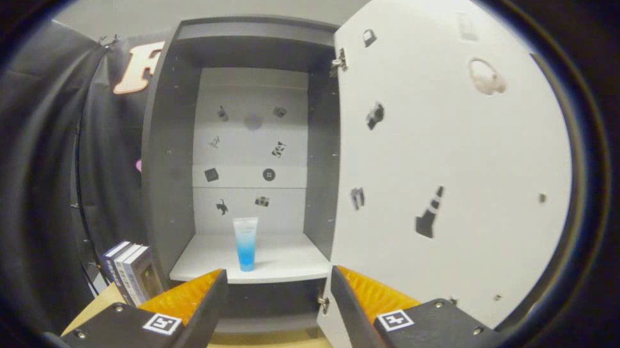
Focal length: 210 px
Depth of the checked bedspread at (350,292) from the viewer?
I can't see the checked bedspread here.
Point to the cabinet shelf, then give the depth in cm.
(276,261), 44.8 cm
